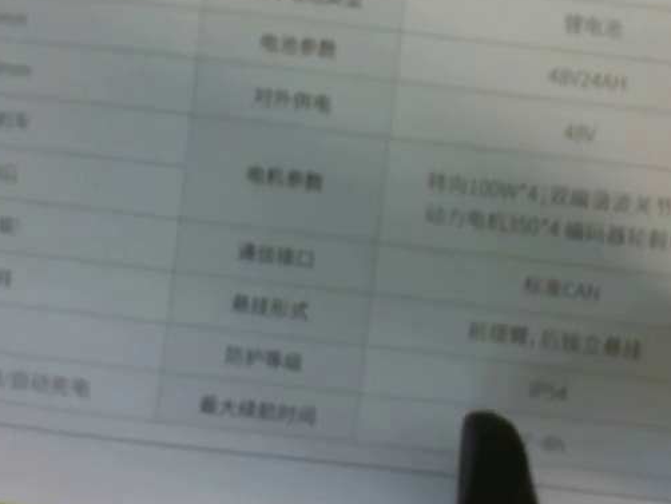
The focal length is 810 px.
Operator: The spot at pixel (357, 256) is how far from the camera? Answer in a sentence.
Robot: From the viewpoint of this photo, the spot at pixel (357, 256) is 123 mm away.
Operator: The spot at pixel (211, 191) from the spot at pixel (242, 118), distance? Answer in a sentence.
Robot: Between the spot at pixel (211, 191) and the spot at pixel (242, 118), the distance is 12 mm.
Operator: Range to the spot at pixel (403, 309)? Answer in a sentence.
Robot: The depth of the spot at pixel (403, 309) is 123 mm.
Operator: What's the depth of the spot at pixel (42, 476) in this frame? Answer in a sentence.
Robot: Along the camera's viewing axis, the spot at pixel (42, 476) is 127 mm out.
